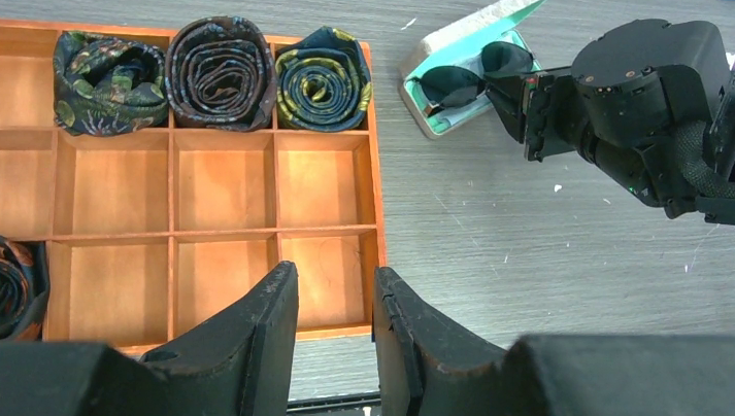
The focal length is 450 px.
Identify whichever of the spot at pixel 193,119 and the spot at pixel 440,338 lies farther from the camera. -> spot at pixel 193,119
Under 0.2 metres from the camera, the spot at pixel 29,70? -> Nope
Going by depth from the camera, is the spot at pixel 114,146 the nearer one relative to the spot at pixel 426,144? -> Yep
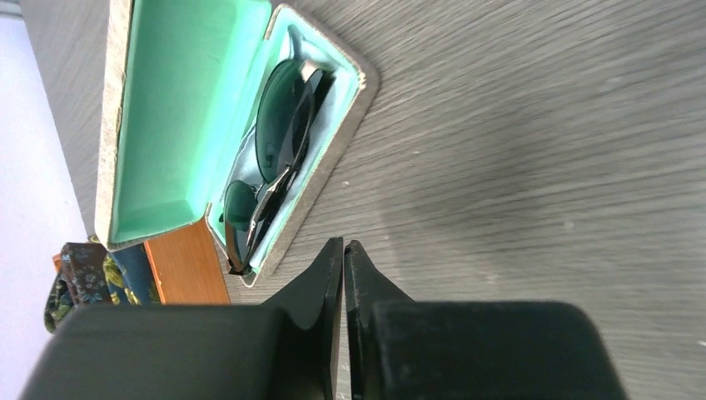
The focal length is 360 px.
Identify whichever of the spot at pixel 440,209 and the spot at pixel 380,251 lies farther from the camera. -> spot at pixel 380,251
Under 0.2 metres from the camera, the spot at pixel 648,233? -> Yep
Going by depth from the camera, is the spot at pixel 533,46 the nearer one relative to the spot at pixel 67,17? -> Yep
